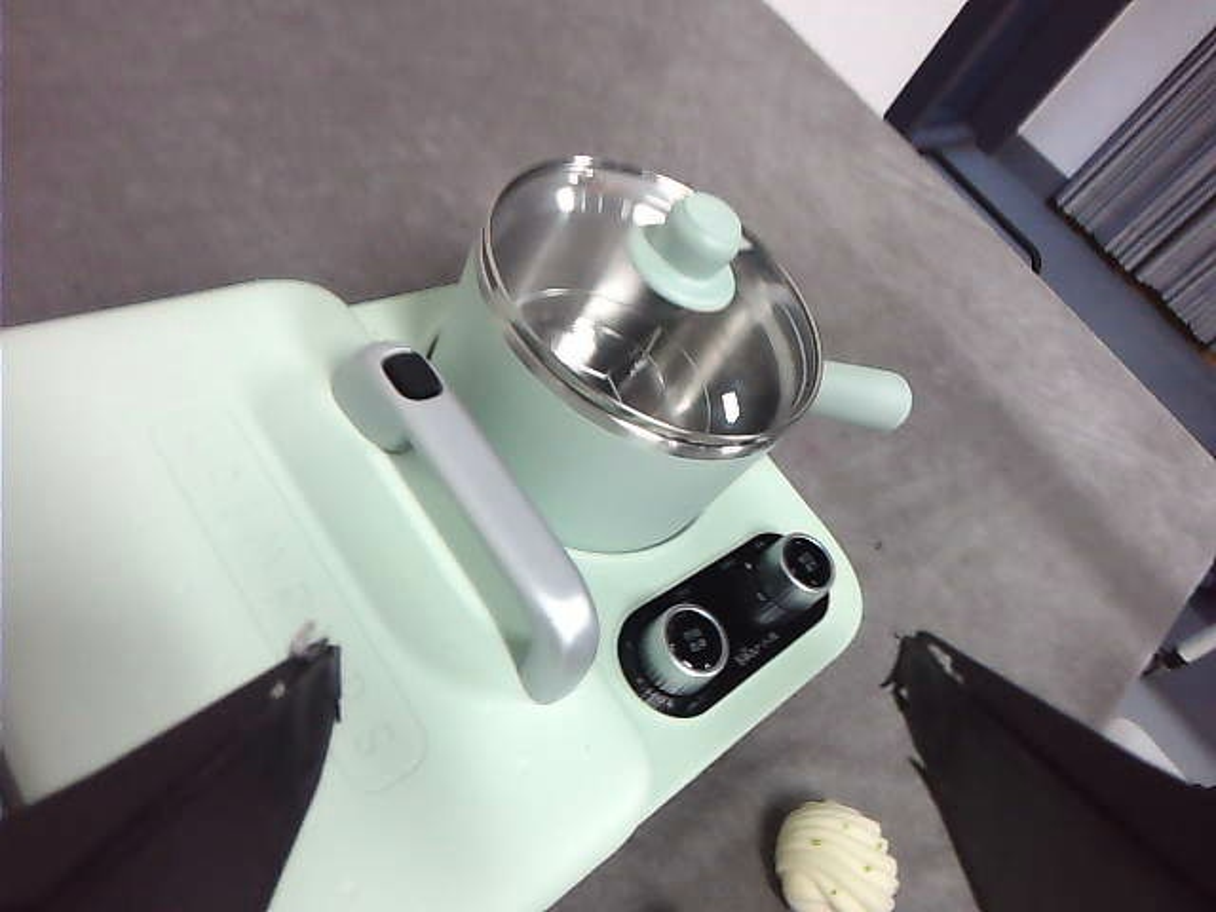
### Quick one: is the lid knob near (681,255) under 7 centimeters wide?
yes

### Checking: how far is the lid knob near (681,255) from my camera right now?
334 millimeters

